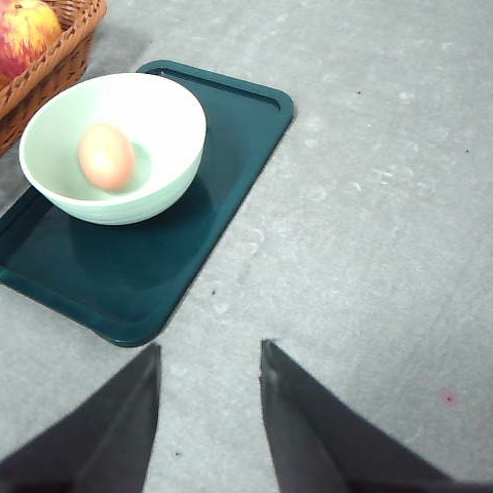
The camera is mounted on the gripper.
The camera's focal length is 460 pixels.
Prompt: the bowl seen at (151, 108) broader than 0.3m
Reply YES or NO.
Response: NO.

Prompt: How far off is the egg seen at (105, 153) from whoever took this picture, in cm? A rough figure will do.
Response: 35cm.

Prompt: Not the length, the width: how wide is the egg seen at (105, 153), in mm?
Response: 49mm.

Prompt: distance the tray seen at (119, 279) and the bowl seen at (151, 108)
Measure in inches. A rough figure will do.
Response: 6in.

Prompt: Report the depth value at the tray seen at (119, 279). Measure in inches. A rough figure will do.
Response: 13in.

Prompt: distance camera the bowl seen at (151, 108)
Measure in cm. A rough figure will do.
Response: 38cm.

